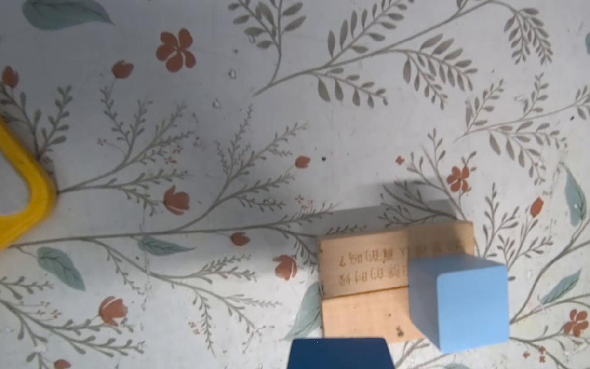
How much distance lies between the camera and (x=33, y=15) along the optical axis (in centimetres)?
15.6

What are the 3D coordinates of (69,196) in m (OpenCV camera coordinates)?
(-0.094, 0.006, 0.154)

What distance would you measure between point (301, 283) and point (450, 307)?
0.229 ft

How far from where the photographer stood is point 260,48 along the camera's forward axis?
0.518 feet

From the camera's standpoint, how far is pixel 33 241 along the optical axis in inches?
6.02

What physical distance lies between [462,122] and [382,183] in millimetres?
50

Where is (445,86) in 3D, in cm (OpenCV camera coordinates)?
(7.5, -4.5, 16.0)

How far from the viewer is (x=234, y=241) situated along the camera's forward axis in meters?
0.155

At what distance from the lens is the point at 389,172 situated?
15.7 cm

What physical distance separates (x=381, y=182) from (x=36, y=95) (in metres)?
0.151

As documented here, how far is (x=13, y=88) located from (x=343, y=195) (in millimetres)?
142

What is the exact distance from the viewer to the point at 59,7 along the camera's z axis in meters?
0.156

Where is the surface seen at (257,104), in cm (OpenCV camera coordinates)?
(-1.6, -3.3, 15.7)

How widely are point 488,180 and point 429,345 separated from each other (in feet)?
0.284

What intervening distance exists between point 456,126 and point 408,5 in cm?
5.8

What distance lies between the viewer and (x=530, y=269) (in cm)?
15.7

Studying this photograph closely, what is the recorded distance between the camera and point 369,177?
0.157m

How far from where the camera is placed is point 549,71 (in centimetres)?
16.1
